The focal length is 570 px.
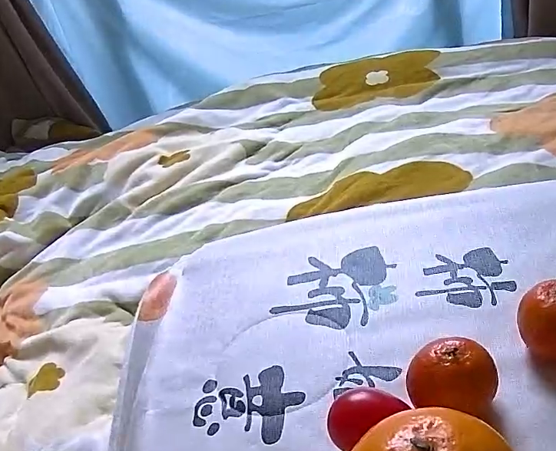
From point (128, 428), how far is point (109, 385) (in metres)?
0.365

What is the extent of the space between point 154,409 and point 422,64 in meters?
1.065

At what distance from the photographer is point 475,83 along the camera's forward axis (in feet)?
3.441

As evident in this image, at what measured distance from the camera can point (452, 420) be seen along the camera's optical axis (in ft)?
0.532

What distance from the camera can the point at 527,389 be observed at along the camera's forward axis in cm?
21.9

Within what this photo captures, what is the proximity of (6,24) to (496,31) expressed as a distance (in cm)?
139.6

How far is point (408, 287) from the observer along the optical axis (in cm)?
30.0

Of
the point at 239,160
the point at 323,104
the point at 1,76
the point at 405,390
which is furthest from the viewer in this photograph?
the point at 1,76

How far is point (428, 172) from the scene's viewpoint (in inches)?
30.71

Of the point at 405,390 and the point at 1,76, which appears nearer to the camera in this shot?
the point at 405,390

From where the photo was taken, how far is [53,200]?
105.6 cm

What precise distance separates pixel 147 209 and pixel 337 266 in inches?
26.42

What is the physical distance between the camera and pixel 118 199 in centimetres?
100.3

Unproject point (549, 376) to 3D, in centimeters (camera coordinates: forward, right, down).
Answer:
(22.1, 11.6, 6.3)

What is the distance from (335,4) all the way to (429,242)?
1355 mm

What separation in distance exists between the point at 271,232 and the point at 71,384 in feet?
1.204

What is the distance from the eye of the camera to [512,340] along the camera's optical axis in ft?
0.806

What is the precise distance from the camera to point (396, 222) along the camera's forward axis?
1.180 feet

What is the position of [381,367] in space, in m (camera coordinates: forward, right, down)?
(0.255, 0.047, 0.065)

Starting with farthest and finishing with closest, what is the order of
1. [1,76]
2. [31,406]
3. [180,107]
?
[1,76] > [180,107] > [31,406]

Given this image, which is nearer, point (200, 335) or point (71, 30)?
point (200, 335)

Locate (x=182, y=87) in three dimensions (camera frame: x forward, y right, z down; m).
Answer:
(1.647, -0.290, -0.412)

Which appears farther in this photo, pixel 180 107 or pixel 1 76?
pixel 1 76
